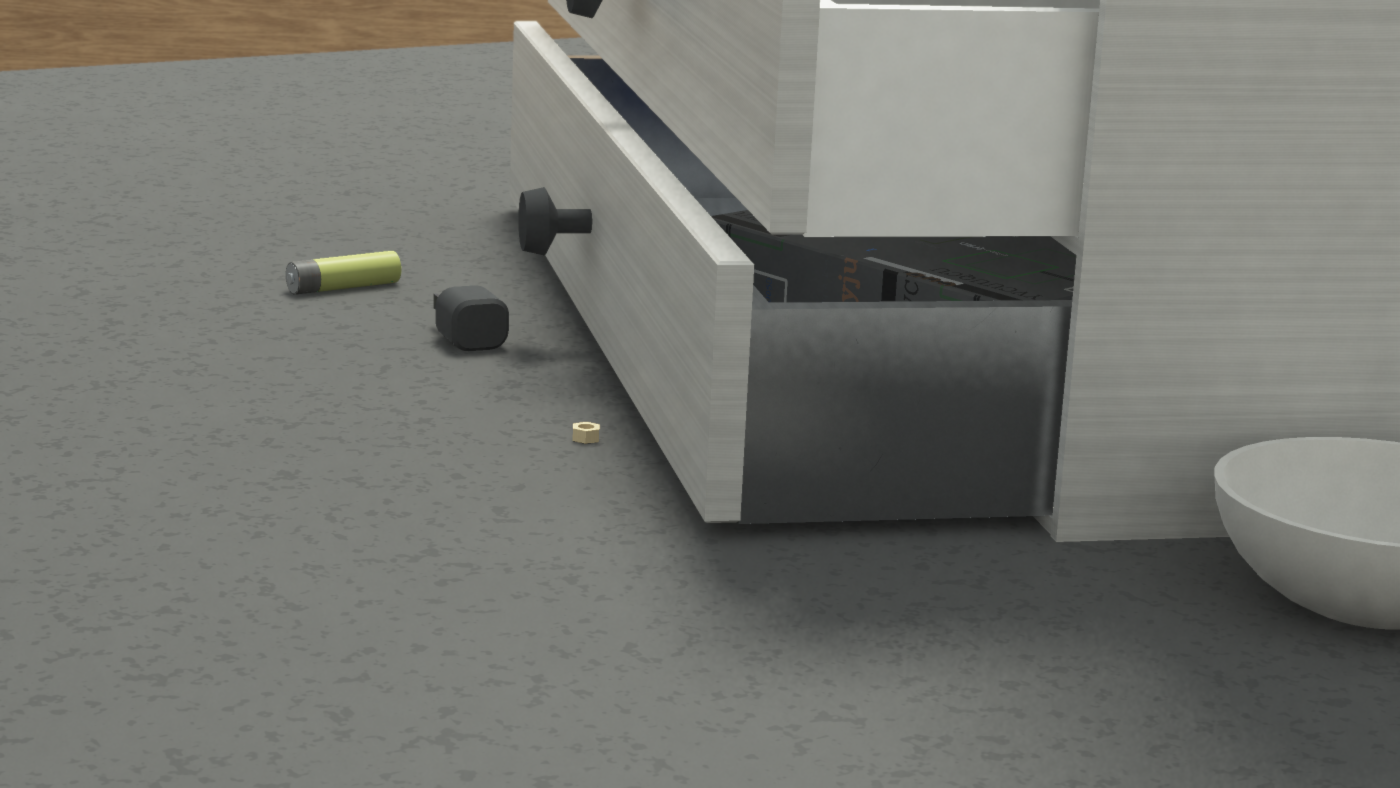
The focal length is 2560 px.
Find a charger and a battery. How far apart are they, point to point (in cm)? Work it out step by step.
Charger: pixel (471, 318), depth ≈ 103.9 cm
Battery: pixel (343, 272), depth ≈ 112.0 cm
Gap across the image ≈ 6.7 cm
Depth gap = 112.0 - 103.9 = 8.1 cm
Total distance = sqrt(gap across the image^2 + depth gap^2) = sqrt(6.7^2 + 8.1^2) = 10.5 cm
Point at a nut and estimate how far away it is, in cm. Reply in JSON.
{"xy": [586, 432], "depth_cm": 93.5}
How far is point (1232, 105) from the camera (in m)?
0.827
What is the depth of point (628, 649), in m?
0.755
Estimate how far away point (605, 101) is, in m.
1.068
